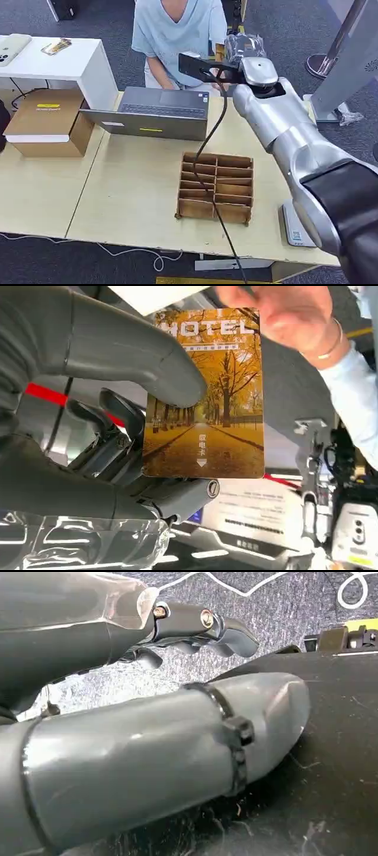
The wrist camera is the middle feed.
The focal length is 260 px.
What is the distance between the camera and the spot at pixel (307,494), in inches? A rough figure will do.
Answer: 71 in
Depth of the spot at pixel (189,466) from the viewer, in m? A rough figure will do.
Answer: 0.12 m
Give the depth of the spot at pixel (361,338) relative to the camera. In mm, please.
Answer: 1624 mm
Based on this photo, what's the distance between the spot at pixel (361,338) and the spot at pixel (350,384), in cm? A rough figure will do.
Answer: 145 cm
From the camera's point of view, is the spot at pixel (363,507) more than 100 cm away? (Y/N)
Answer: Y
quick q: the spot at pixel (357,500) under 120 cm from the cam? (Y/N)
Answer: N
